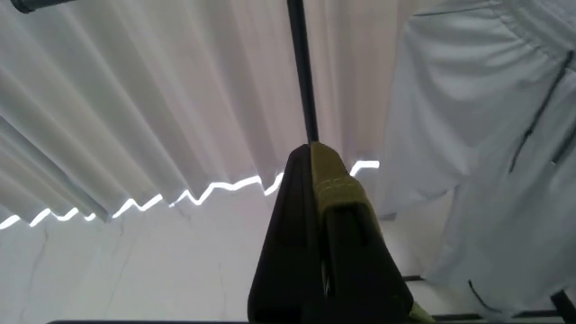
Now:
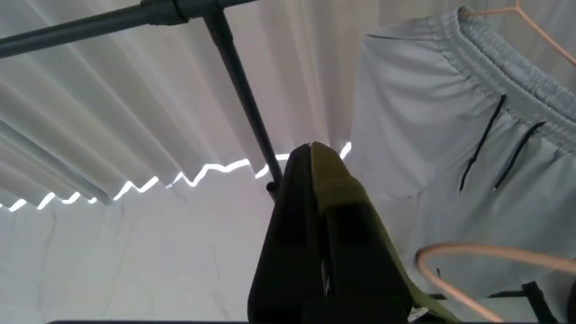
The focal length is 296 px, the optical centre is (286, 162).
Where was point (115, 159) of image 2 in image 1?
[120, 173]
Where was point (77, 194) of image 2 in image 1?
[75, 210]
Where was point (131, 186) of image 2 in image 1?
[133, 204]
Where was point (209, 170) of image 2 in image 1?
[215, 189]
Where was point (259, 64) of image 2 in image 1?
[278, 74]
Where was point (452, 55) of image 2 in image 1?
[511, 18]
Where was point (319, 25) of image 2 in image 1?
[339, 36]
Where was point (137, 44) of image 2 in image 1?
[159, 49]
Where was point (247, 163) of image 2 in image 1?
[257, 180]
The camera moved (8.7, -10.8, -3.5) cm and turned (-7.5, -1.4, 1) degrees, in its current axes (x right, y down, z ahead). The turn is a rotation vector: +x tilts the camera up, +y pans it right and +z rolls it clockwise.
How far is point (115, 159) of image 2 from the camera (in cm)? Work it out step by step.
Match in image 1: (120, 173)
Lens distortion: small
Corrected for the turn = (120, 173) rotated by (7.5, 1.4, -1) degrees = (129, 137)
Disparity in y = 137 − 159 = -22 px
Pixels from centre = 137 − 162 = -25 px
Depth = (focal length × move down − pixels from centre × move ahead) / disparity = (296 × (-10.8) − (-25) × (-3.5)) / (-22) = (-3196.8 − 87.5) / (-22) = -3284.3 / (-22) = 149.3 cm
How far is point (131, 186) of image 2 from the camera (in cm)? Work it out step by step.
Match in image 1: (133, 204)
Lens distortion: small
Corrected for the turn = (133, 204) rotated by (7.5, 1.4, -1) degrees = (144, 167)
Disparity in y = 167 − 186 = -19 px
Pixels from centre = 167 − 162 = 5 px
Depth = (focal length × move down − pixels from centre × move ahead) / disparity = (296 × (-10.8) − 5 × (-3.5)) / (-19) = (-3196.8 − (-17.5)) / (-19) = -3179.3 / (-19) = 167.3 cm
